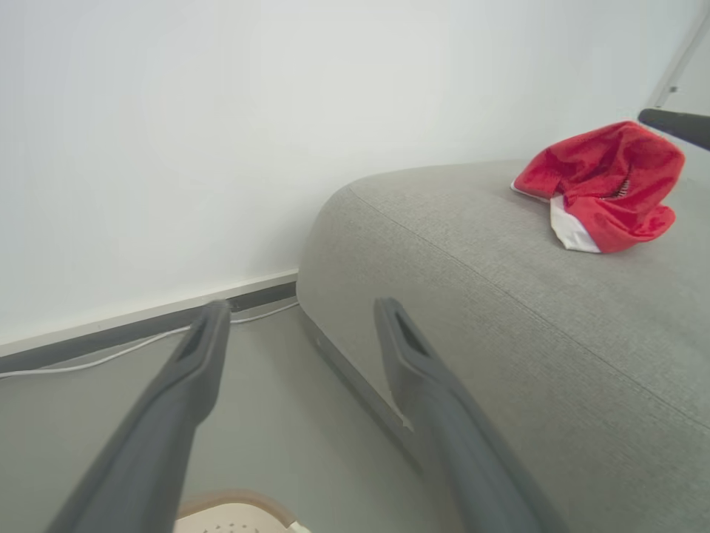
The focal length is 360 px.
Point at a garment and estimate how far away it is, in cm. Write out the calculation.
Location: (605, 184)
Endpoints: (583, 133), (625, 250)
Apparent size = sqrt((625 - 583)**2 + (250 - 133)**2) = 124 px
True size ~ 14.3 cm
Distance = focal length * true size / apparent size = 360 * 14.3 / 124 = 41.5 cm
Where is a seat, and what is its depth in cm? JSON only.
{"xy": [501, 295], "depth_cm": 36.9}
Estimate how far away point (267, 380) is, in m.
0.648
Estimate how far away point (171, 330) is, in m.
0.706
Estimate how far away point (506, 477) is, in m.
0.057
